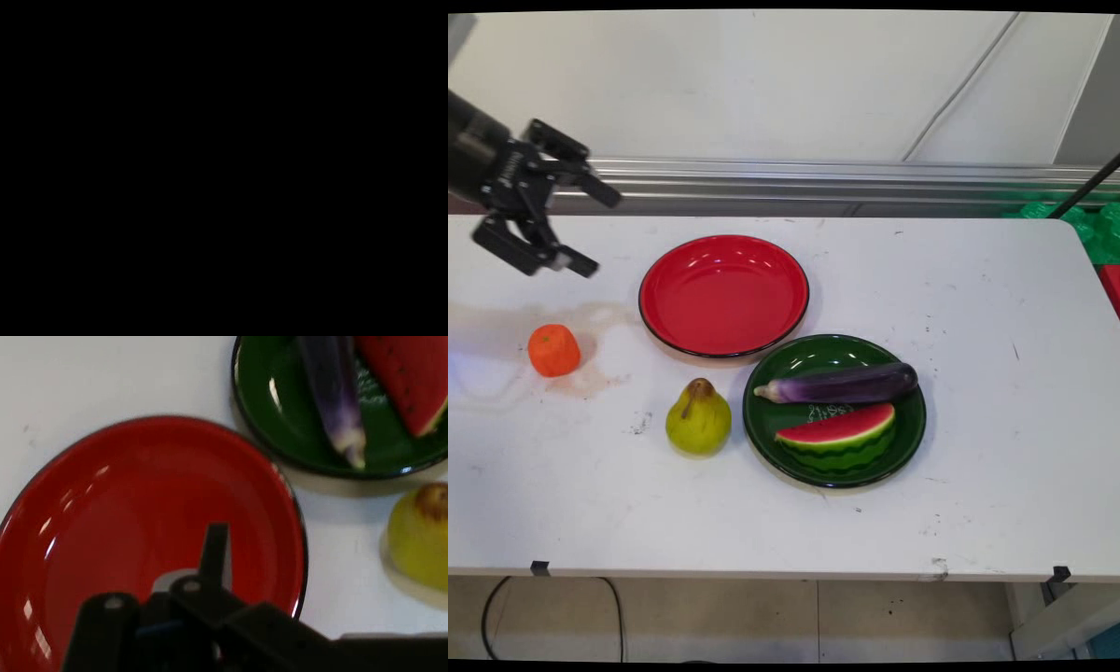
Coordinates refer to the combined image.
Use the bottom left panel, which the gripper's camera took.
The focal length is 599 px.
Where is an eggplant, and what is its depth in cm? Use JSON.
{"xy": [325, 344], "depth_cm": 49.3}
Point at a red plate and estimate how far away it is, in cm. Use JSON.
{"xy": [130, 522], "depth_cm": 49.1}
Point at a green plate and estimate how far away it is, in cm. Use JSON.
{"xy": [274, 384], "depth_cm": 53.1}
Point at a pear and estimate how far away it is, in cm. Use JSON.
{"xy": [444, 537], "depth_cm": 37.1}
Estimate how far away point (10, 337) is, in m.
0.621
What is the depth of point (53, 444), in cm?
54.8
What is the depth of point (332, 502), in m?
0.475
